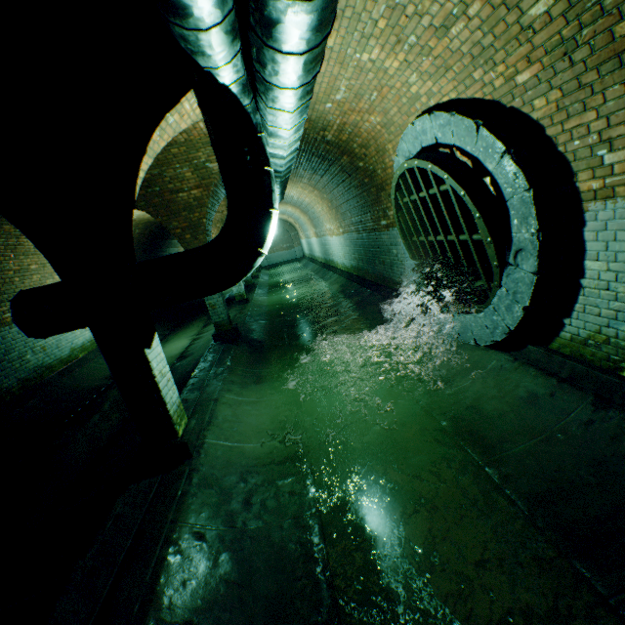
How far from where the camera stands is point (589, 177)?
2.77 metres

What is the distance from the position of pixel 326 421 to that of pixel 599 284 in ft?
11.7

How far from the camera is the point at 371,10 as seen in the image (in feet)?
10.4

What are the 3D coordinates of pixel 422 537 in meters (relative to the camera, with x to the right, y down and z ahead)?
(0.94, 1.94, 2.69)

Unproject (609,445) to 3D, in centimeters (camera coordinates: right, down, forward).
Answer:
(262, 117, 275)

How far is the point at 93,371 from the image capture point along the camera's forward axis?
30.9 feet

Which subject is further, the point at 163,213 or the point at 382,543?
the point at 163,213

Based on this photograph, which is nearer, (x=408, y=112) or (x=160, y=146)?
(x=160, y=146)

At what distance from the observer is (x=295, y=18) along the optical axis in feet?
5.93

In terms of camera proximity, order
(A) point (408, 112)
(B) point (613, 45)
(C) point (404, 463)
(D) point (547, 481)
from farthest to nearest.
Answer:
(A) point (408, 112) > (C) point (404, 463) > (D) point (547, 481) > (B) point (613, 45)

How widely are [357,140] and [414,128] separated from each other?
2.13 m

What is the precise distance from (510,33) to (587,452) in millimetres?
3760

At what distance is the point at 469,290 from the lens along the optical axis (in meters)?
4.87

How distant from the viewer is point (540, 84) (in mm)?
2811

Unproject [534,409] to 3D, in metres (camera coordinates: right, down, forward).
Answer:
(2.45, 1.07, 3.45)

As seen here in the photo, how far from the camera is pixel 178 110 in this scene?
12.6 feet

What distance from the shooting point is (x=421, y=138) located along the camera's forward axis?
4.39m

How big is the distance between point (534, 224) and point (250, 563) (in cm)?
411

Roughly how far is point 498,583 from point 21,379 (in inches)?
392

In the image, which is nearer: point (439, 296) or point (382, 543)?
point (382, 543)

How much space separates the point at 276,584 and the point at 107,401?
690 cm

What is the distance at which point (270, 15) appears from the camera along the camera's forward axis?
183cm

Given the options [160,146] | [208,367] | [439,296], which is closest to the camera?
[160,146]
